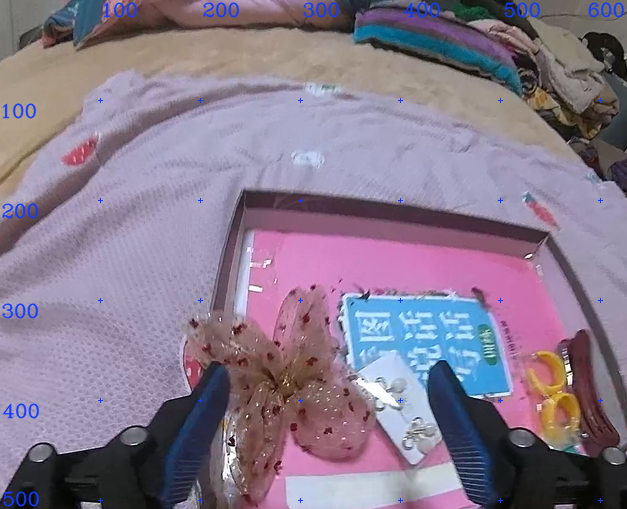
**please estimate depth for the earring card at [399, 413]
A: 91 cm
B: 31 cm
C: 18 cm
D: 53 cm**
C

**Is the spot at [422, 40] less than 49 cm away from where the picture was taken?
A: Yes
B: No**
B

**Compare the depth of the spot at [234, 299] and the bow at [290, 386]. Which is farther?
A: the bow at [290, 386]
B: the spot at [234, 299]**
B

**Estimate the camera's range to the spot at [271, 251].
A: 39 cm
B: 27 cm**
B

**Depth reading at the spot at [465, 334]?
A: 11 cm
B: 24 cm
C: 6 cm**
B

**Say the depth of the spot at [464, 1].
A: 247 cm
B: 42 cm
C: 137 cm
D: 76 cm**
C

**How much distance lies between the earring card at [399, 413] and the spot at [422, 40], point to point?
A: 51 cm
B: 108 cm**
B

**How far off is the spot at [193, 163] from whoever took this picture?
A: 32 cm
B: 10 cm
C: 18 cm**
A

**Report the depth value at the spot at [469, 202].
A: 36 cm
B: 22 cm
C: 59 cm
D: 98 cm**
A

